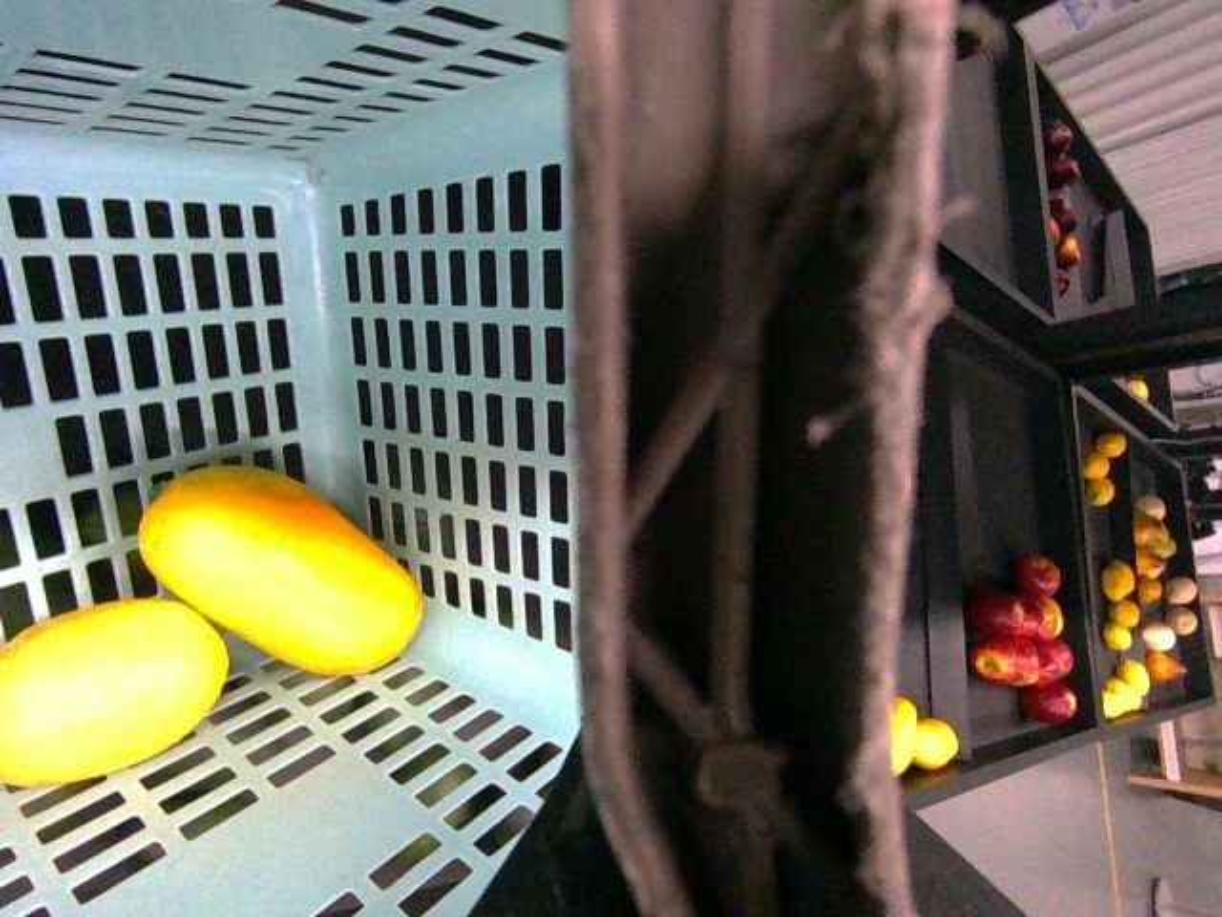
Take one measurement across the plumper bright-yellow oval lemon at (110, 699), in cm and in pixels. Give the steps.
True size ≈ 5.5 cm
Opposite edges: (87, 607), (127, 767)
Size in the image = sqrt((127 - 87)^2 + (767 - 607)^2) = 165 px
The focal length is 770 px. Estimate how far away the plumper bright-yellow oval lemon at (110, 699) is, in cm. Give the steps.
Distance from the camera = focal length * true size / size in the image = 770 * 5.5 / 165 = 25.7 cm
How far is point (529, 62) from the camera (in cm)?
21.4
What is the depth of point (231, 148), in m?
0.275
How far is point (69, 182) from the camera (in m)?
0.253
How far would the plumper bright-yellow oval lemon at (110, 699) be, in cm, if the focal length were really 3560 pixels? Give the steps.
Distance from the camera = focal length * true size / size in the image = 3560 * 5.5 / 165 = 118.7 cm
